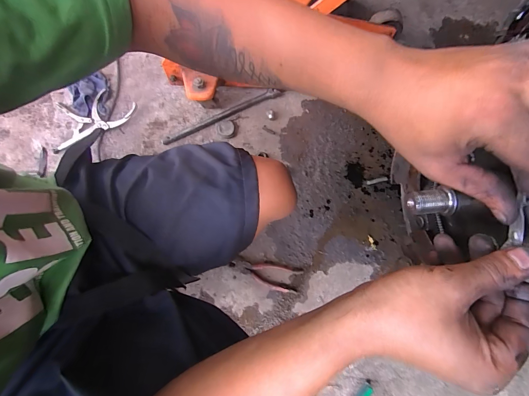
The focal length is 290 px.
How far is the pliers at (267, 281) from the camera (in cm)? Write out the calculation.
Edge pixels: (248, 262), (299, 273)
True size parallel to the image plane ≈ 12.6 cm
Size in pixels = √((299 - 248)² + (273 - 262)²) = 52 px
Distance = focal length × true size / size in pixels = 290 × 12.6 / 52 = 70.3 cm
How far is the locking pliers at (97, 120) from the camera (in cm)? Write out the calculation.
Edge pixels: (54, 149), (131, 116)
True size parallel to the image plane ≈ 23.1 cm
Size in pixels = √((131 - 54)² + (149 - 116)²) = 84 px
Distance = focal length × true size / size in pixels = 290 × 23.1 / 84 = 79.8 cm
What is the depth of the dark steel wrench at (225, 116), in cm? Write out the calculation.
Edge pixels: (161, 142), (279, 91)
True size parallel to the image plane ≈ 35.7 cm
Size in pixels = √((279 - 161)² + (142 - 91)²) = 129 px
Distance = focal length × true size / size in pixels = 290 × 35.7 / 129 = 80.3 cm
